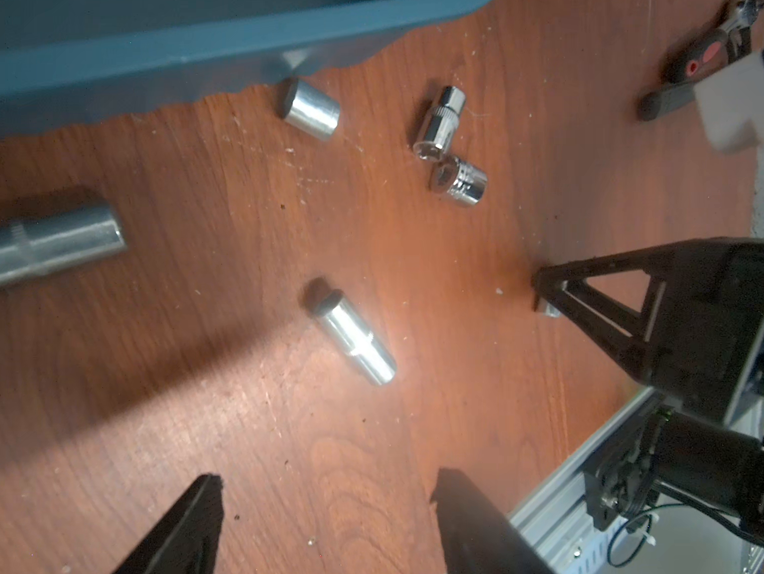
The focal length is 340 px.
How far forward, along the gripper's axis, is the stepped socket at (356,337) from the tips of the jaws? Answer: around 0.065 meters
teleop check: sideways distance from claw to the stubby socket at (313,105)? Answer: 0.008 meters to the left
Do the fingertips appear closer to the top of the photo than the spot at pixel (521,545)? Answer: yes
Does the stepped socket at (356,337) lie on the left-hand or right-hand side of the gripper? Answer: right
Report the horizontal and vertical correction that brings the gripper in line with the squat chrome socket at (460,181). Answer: 0.063 meters to the right / 0.057 meters up
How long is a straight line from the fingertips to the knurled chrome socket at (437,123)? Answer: around 0.148 meters
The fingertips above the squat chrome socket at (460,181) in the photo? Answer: no
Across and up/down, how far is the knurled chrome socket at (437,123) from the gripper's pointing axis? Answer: 0.049 meters to the right / 0.081 meters up
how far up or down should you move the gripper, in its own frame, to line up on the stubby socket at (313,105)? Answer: 0.088 meters up
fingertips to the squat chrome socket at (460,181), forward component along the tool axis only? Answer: around 0.109 meters
